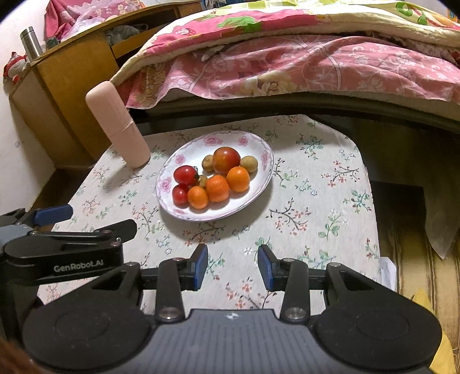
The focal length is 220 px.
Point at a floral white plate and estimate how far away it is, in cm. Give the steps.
Position in the image: (248, 144)
Edge pixels: (160, 203), (270, 147)
Size in pixels = √((270 - 160)² + (203 - 147)²) = 123 px
Actual size ≈ 18.0 cm
Depth = focal length · actual size / size in pixels = 220 · 18.0 / 123 = 32.2 cm
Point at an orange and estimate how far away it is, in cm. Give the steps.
Position in the image: (218, 188)
Edge pixels: (213, 176), (221, 201)
Size in pixels = √((221 - 213)² + (201 - 176)²) = 26 px
Actual size ≈ 3.5 cm
Depth = focal length · actual size / size in pixels = 220 · 3.5 / 26 = 29.6 cm
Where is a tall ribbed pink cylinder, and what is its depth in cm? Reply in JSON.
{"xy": [104, 101], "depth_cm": 28.9}
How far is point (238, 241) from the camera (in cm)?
26.8
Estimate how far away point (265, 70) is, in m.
0.293
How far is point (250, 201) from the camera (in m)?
0.258
